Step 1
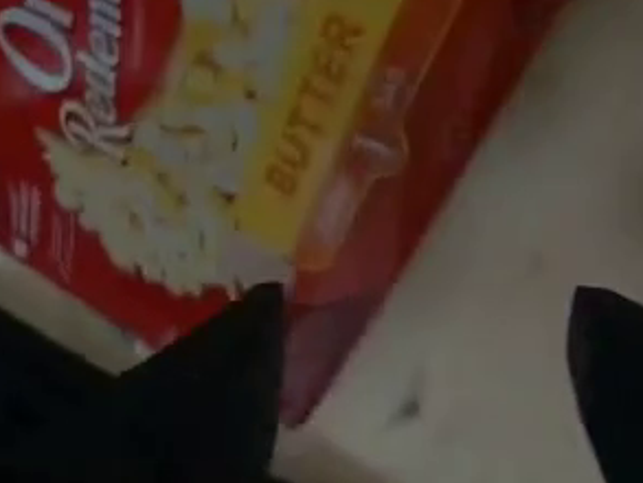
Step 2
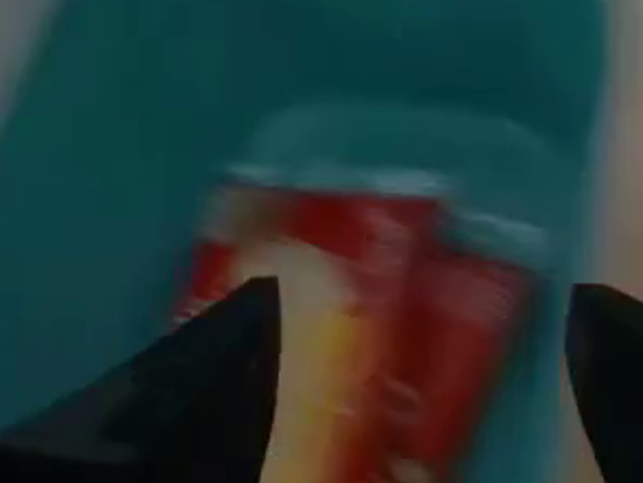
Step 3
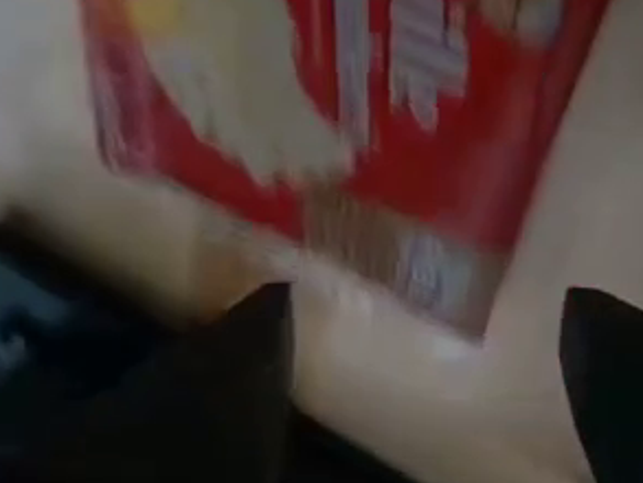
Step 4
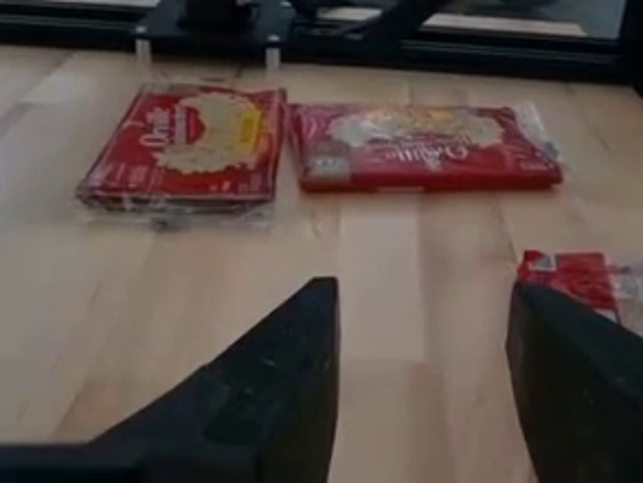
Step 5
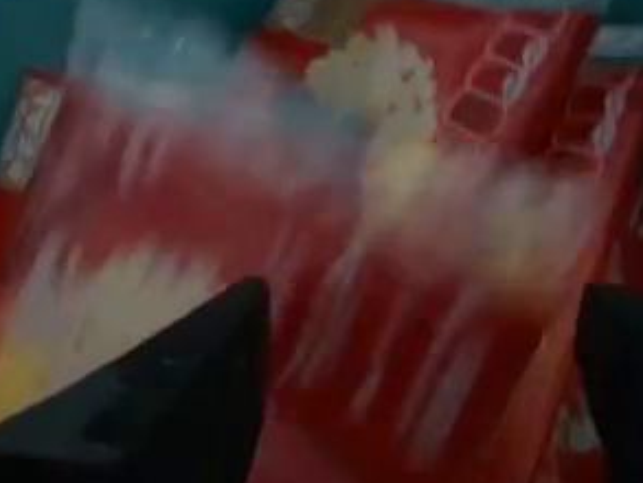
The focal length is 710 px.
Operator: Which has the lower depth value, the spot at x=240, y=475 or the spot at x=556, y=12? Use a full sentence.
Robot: Of the spot at x=556, y=12 and the spot at x=240, y=475, the one nearer the lens is the spot at x=240, y=475.
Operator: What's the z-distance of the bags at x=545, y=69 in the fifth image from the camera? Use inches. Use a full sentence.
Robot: The camera is separated from the bags at x=545, y=69 in the fifth image by 6.4in.
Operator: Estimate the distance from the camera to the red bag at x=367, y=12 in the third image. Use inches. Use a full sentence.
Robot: Looking through the camera, the red bag at x=367, y=12 in the third image is about 4.6in away.
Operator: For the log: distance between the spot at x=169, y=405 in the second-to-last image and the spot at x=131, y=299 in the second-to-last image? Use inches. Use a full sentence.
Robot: Between the spot at x=169, y=405 in the second-to-last image and the spot at x=131, y=299 in the second-to-last image, the distance is 10.6in.
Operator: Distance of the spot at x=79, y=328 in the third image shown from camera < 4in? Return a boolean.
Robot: false
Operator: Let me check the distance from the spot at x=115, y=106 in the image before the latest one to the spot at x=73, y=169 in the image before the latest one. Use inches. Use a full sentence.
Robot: The segment joining the spot at x=115, y=106 in the image before the latest one and the spot at x=73, y=169 in the image before the latest one has a length of 3.8in.
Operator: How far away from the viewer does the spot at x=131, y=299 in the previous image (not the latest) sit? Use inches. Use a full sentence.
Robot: The image puts the spot at x=131, y=299 in the previous image (not the latest) at a depth of 13.0in.
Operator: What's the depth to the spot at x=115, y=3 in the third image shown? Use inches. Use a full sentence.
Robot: The estimated depth of the spot at x=115, y=3 in the third image shown from the camera is 5.5in.
